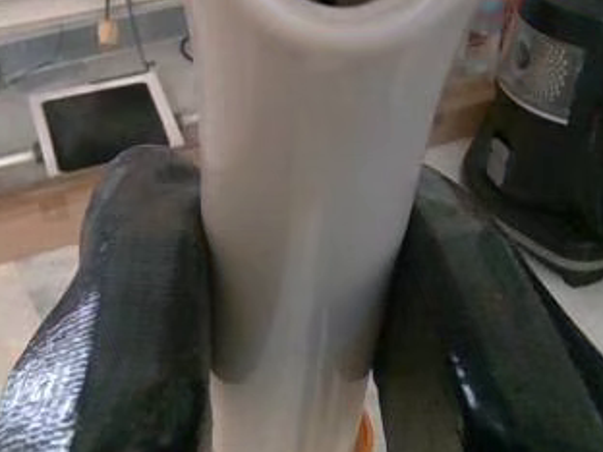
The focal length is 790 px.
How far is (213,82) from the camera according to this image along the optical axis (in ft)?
0.212

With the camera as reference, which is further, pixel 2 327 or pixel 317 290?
pixel 2 327

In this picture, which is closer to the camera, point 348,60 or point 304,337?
point 348,60

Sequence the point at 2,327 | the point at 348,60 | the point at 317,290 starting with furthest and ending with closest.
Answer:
the point at 2,327 → the point at 317,290 → the point at 348,60

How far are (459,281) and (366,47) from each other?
2.7 cm

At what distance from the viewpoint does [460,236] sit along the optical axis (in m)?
0.080

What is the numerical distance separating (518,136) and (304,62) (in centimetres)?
112.7

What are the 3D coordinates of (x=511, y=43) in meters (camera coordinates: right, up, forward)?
(0.293, 0.258, 1.118)

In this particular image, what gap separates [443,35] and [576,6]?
1.045m

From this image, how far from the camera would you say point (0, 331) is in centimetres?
109.3

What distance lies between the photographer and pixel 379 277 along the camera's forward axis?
8.1cm

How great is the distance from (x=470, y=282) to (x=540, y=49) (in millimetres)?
1065

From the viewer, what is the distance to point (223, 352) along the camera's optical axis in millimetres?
90

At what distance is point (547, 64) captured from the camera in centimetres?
106.4

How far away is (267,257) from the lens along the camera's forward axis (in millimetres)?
76

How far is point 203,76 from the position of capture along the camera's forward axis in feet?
0.216

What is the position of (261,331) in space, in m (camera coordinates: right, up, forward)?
(-0.004, -0.011, 0.084)

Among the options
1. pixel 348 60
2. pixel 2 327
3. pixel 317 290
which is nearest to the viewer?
pixel 348 60

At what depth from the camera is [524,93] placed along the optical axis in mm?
1105

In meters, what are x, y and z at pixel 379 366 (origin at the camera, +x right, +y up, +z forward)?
(0.008, -0.015, 0.087)

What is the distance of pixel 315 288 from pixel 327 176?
0.016 metres
